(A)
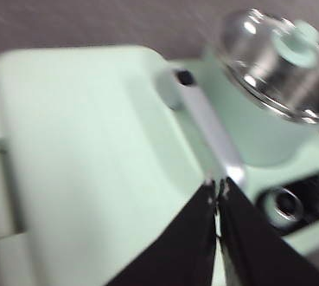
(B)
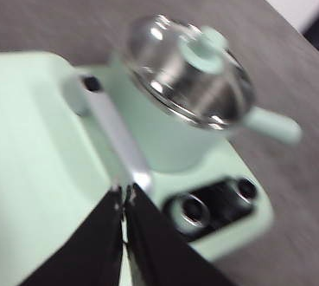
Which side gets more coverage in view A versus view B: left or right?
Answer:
Left.
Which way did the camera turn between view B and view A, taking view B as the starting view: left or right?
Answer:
Left.
